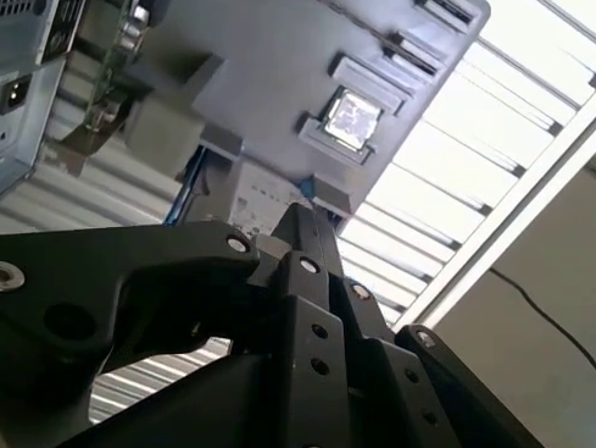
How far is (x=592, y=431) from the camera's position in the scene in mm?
1720

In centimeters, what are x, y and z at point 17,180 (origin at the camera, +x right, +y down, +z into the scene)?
(-20.6, -3.2, 34.9)

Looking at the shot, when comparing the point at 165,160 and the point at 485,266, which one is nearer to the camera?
the point at 165,160

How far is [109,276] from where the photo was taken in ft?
0.27

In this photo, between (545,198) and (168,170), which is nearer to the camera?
(168,170)

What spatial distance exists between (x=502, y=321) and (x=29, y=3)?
4.801 ft

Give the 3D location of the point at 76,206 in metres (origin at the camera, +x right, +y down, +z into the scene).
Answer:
(-0.184, -0.014, 0.396)

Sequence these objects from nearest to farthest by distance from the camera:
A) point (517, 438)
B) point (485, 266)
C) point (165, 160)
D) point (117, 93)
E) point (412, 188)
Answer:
1. point (517, 438)
2. point (165, 160)
3. point (117, 93)
4. point (412, 188)
5. point (485, 266)

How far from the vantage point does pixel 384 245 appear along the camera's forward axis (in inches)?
16.43

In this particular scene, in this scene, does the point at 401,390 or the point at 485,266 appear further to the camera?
the point at 485,266

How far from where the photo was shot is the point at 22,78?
0.31 metres

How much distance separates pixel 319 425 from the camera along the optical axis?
6.8 cm

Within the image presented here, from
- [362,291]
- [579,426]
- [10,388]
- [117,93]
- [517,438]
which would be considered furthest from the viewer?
[579,426]

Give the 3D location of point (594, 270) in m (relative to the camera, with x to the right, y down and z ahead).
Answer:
(0.805, 0.126, 1.311)

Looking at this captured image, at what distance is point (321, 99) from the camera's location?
348mm

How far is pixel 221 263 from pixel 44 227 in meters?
0.36

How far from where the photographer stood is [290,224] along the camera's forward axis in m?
0.15

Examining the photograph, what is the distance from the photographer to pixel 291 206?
16.3 centimetres

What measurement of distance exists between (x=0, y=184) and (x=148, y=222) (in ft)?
0.37

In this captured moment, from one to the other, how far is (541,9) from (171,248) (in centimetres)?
33.3

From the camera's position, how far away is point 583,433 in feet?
5.67

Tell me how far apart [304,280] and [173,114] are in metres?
0.14

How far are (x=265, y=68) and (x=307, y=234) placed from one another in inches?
8.88
